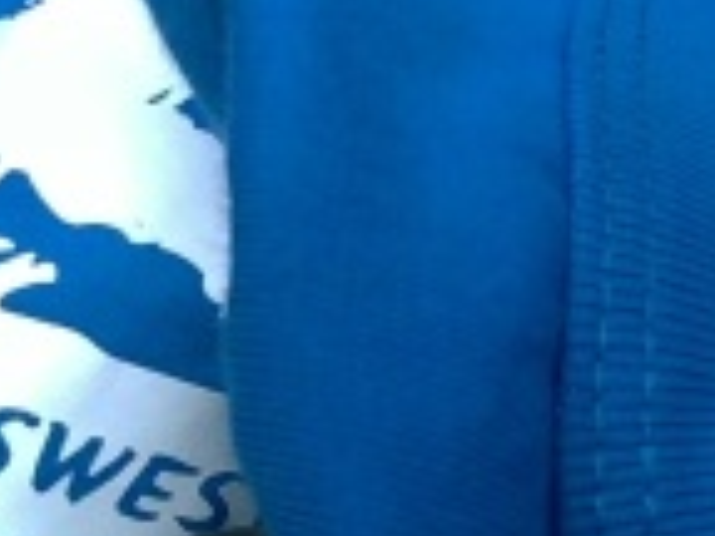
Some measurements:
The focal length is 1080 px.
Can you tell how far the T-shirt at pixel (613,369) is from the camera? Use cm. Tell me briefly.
It's 6.8 centimeters away.

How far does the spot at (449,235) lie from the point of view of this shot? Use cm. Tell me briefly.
Somewhere near 7.1 centimeters.

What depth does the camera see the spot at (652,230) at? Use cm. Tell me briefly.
About 7.0 centimeters from the camera.

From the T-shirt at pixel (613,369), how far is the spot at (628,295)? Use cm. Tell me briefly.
0.5 centimeters or so.

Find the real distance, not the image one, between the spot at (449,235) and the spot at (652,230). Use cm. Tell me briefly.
Around 1.3 centimeters, point to point.

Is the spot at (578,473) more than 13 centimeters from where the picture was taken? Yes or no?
No.

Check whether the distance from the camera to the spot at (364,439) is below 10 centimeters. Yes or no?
Yes.

